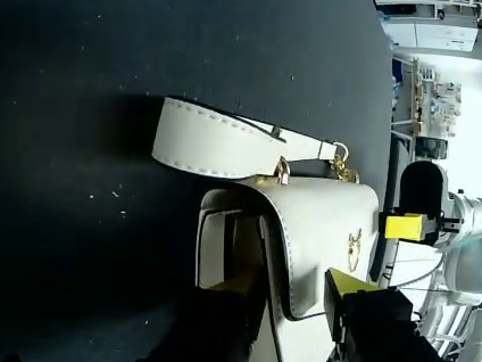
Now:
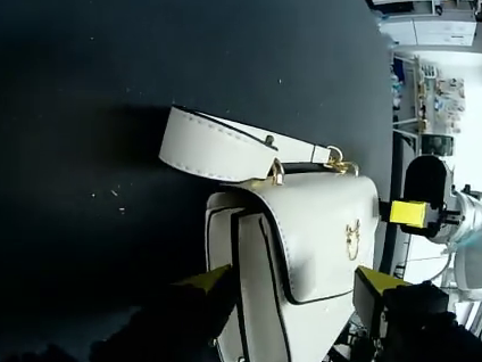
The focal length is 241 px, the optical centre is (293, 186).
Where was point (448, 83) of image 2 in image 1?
[445, 87]
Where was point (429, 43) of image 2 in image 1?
[429, 47]
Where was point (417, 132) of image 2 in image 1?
[412, 134]
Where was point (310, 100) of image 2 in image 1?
[314, 98]
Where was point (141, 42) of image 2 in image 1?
[142, 25]
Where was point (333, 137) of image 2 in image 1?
[335, 136]
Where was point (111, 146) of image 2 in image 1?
[104, 138]
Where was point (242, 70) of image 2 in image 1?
[248, 61]
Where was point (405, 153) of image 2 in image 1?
[400, 154]
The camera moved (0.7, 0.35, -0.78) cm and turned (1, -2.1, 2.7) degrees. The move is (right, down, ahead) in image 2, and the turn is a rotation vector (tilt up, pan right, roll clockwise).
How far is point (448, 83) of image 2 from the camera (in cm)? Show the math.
In image 1: (445, 87)
Lens distortion: too large to triangulate
Depth by eye ≈ 331.1 cm
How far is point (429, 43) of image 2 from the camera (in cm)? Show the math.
In image 1: (429, 47)
Lens distortion: too large to triangulate
Depth by eye ≈ 339.0 cm
